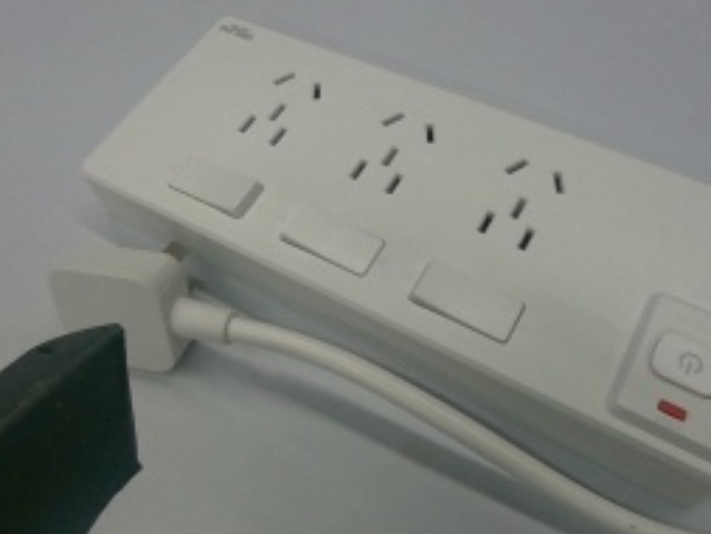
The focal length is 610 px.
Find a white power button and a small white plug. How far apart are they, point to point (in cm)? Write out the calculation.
White power button: at (687, 363), depth ≈ 15.5 cm
Small white plug: at (125, 285), depth ≈ 16.9 cm
Gap across the image ≈ 15.0 cm
Depth gap = 16.9 − 15.5 = 1.4 cm
Total distance = √(gap across the image² + depth gap²) = √(15.0² + 1.4²) = 15.1 cm
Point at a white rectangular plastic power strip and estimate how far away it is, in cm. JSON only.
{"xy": [538, 271], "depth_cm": 17.4}
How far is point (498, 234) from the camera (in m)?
0.180
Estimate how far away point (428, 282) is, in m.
0.173
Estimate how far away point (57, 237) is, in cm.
22.2
